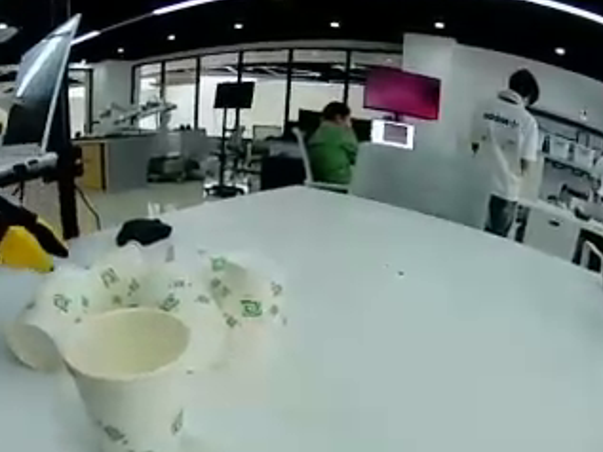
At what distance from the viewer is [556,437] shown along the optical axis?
0.887ft

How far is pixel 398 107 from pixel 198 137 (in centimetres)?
284.4

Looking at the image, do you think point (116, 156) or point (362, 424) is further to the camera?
point (116, 156)

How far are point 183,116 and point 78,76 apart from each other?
1676mm

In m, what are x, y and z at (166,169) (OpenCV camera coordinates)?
(-1.653, -0.753, 4.835)

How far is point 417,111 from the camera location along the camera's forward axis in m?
2.976

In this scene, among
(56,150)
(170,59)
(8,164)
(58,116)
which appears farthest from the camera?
(170,59)

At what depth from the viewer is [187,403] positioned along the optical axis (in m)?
0.270

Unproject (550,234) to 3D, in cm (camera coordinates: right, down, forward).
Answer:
(168.9, -4.7, 235.5)

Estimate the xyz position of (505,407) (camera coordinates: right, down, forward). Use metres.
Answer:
(0.196, 0.152, 0.310)

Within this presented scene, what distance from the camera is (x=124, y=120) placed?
15.831ft

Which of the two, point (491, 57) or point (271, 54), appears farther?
point (271, 54)

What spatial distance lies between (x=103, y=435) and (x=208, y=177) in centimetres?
501.1

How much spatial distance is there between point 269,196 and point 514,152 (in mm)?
1784

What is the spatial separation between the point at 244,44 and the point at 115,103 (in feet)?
6.677

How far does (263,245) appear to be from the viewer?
0.669m

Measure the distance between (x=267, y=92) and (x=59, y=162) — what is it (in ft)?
16.930

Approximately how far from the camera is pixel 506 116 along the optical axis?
7.127 feet

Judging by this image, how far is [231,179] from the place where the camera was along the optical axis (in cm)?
488.4

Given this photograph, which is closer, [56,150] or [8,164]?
[8,164]

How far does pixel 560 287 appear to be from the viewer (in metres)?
0.706

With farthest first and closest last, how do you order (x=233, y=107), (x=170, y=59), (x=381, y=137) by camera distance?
(x=170, y=59), (x=233, y=107), (x=381, y=137)

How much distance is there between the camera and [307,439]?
25.0 cm
